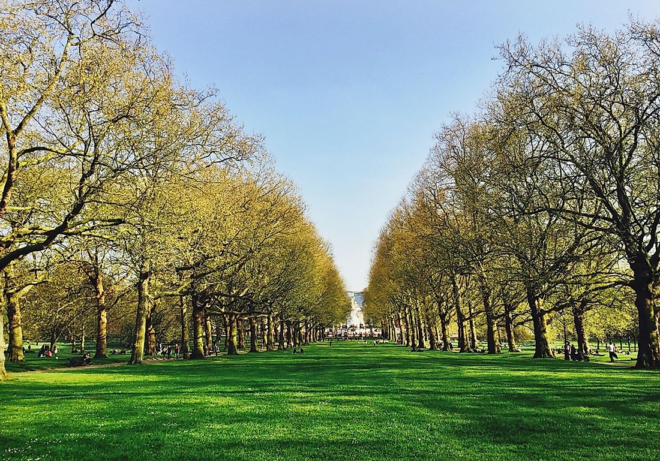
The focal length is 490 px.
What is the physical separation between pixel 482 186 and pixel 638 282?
9.36m

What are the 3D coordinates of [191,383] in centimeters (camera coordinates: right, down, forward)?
(-542, 602, 1925)

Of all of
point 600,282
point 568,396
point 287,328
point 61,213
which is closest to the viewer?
point 568,396

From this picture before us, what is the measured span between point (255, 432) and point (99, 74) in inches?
530

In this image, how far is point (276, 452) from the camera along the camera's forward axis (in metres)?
8.68

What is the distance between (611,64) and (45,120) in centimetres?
2384

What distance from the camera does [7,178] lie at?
676 inches

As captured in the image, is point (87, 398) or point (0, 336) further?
point (0, 336)

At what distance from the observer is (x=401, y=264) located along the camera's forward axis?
1950 inches

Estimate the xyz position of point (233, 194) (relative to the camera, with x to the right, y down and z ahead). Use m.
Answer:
(-7.03, -2.63, 35.84)

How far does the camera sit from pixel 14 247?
23.5m

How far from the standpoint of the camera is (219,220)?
31938 mm

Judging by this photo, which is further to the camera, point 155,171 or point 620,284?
point 620,284

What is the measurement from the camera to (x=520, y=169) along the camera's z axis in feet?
80.3

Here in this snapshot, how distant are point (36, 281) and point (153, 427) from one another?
82.2 ft

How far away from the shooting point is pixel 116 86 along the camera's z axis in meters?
18.1

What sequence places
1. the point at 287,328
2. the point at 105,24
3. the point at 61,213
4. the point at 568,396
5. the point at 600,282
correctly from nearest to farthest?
the point at 568,396, the point at 105,24, the point at 61,213, the point at 600,282, the point at 287,328

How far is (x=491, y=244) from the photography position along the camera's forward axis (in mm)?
29406

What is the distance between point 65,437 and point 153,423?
1.86 metres

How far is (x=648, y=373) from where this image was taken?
68.8 ft

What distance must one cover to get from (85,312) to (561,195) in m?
52.9

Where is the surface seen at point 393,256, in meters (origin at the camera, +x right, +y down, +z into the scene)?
(6.81, 2.75, 52.38)

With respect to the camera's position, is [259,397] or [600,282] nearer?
[259,397]
